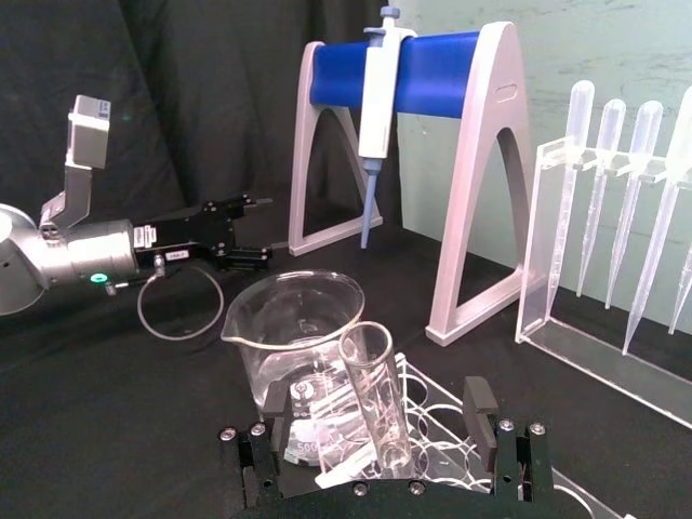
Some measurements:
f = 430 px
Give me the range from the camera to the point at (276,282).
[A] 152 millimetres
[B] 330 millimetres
[B] 330 millimetres
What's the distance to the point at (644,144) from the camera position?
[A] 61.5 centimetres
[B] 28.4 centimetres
[B] 28.4 centimetres
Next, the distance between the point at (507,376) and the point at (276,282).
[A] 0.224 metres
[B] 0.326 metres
[A] 0.224 metres
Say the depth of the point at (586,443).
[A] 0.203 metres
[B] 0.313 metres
[B] 0.313 metres
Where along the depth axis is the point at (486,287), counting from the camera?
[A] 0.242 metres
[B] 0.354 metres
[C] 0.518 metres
[C] 0.518 metres
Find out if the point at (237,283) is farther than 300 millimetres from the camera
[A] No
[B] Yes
[B] Yes
